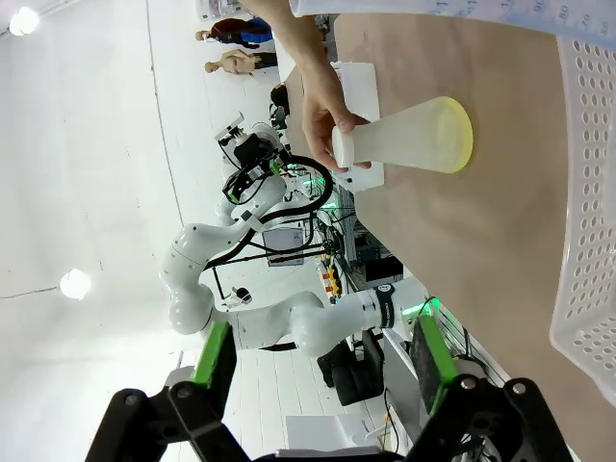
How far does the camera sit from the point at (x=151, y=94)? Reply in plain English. 3.70 m.
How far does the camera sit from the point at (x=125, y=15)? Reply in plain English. 3.27 m.
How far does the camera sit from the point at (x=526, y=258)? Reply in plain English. 0.34 m.
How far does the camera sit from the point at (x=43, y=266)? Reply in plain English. 3.97 m.
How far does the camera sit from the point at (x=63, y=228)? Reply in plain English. 3.92 m.
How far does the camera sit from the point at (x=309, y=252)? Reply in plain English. 2.40 m.
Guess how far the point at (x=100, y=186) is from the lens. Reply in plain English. 3.89 m.
